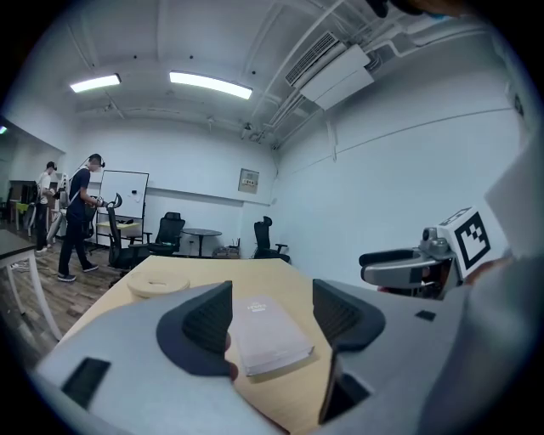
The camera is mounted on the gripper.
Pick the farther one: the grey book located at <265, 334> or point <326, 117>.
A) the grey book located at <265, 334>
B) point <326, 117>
B
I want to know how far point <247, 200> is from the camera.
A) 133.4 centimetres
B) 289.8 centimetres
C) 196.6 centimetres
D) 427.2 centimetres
B
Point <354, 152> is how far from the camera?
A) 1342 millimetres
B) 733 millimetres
A
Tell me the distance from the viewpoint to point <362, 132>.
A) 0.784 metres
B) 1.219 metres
B
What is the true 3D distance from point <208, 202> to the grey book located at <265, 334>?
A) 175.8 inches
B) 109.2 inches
B
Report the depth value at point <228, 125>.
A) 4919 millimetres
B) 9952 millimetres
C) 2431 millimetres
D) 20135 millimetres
C
